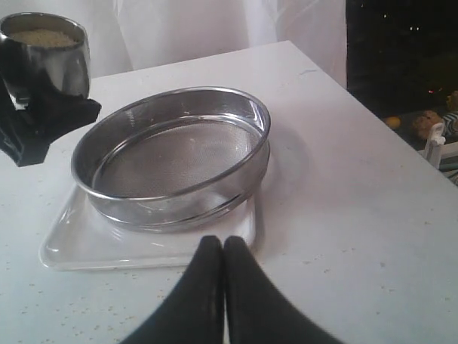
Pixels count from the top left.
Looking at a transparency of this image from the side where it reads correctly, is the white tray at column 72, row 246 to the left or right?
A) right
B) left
B)

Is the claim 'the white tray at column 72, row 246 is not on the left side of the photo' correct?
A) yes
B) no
B)

